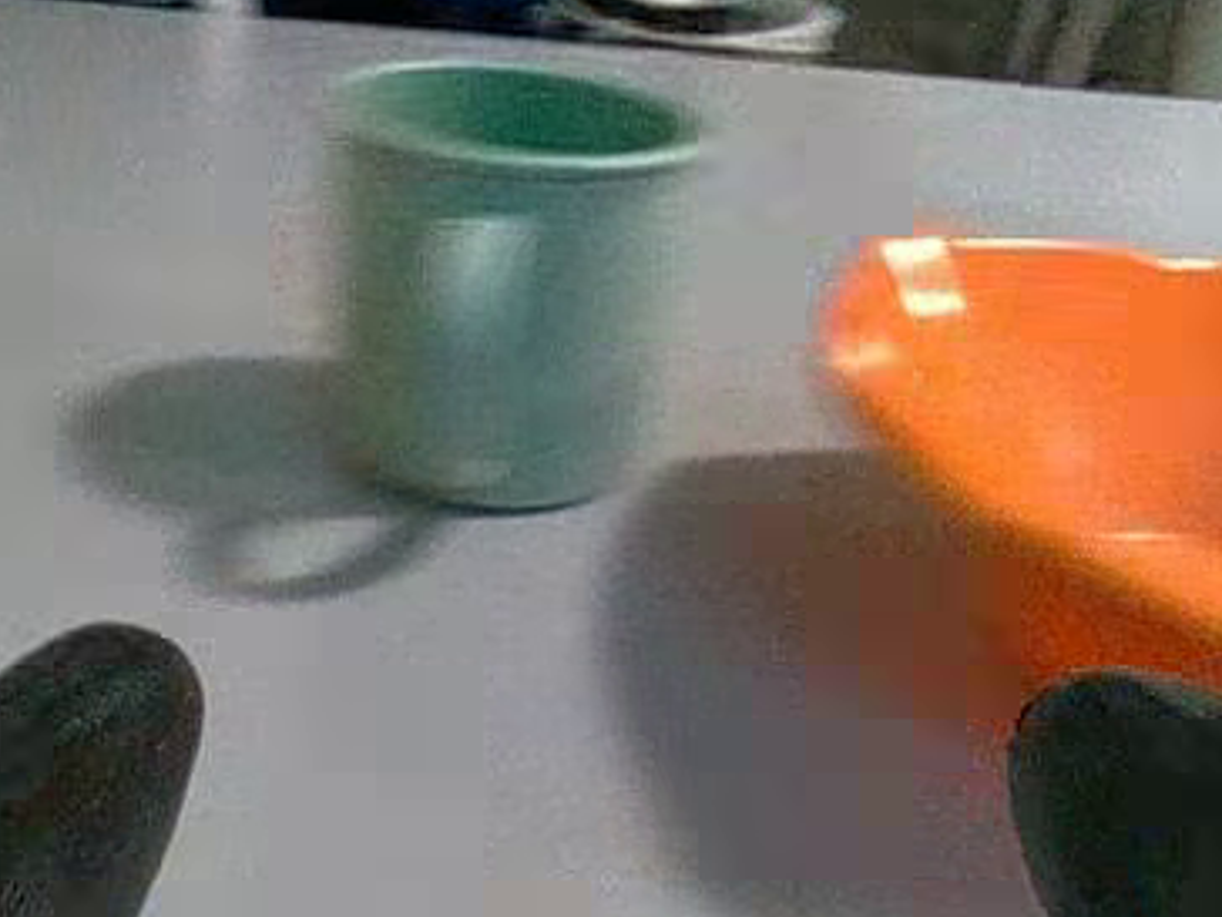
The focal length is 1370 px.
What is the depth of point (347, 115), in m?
0.290
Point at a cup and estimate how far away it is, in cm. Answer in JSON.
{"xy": [501, 267], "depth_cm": 28.1}
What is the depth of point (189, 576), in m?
0.282
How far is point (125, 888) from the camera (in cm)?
8.8
